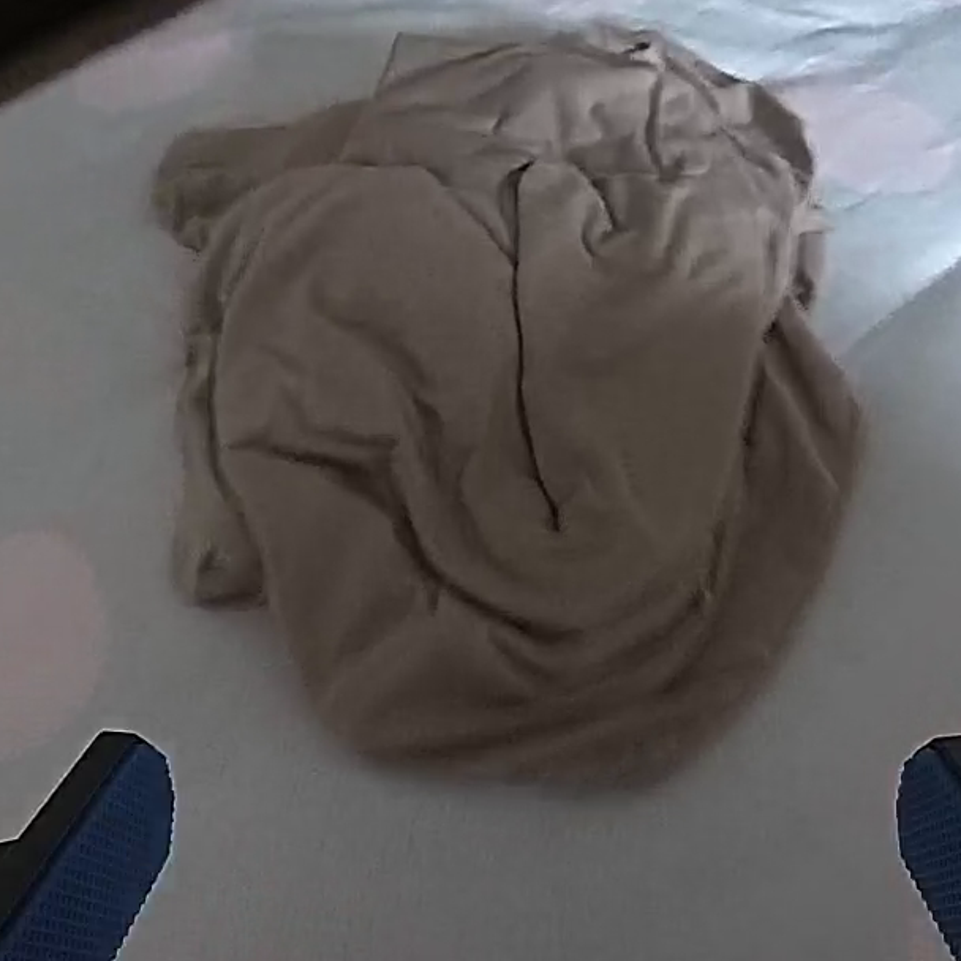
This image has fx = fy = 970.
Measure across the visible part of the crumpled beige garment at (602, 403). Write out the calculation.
Actual span: about 18.3 cm
Edge pixels: (181, 429), (847, 389)
Span in the image = sqrt((847 - 181)^2 + (429 - 389)^2) = 667 px
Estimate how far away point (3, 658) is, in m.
0.231
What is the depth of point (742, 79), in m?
0.338
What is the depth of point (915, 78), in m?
0.344
